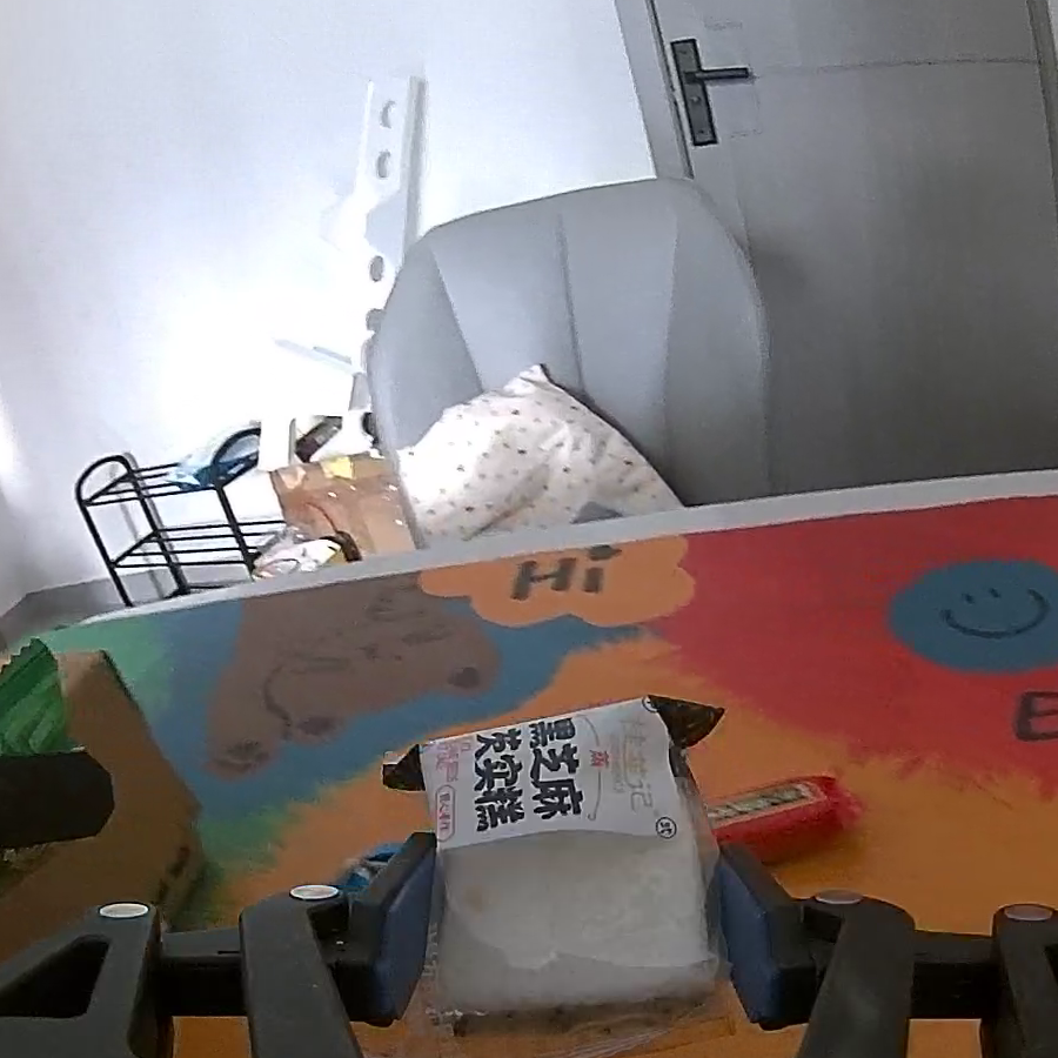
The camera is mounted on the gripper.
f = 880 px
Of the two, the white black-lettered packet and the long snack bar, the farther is the long snack bar.
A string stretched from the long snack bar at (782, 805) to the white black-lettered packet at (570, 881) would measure 6 inches.
